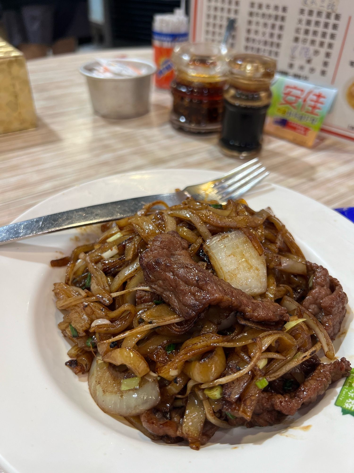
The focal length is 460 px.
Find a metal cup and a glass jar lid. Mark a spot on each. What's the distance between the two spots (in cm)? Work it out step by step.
Metal cup: pixel (120, 90), depth ≈ 56.0 cm
Glass jar lid: pixel (200, 60), depth ≈ 52.7 cm
Gap across the image ≈ 9.9 cm
Depth gap = 56.0 - 52.7 = 3.3 cm
Straight-line distance = √(gap across the image² + depth gap²) = √(9.9² + 3.3²) = 10.4 cm
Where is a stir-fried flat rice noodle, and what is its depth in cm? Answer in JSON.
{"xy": [207, 335], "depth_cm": 31.3}
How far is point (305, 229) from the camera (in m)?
0.39
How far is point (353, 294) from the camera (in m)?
0.35
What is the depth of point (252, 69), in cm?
46.2
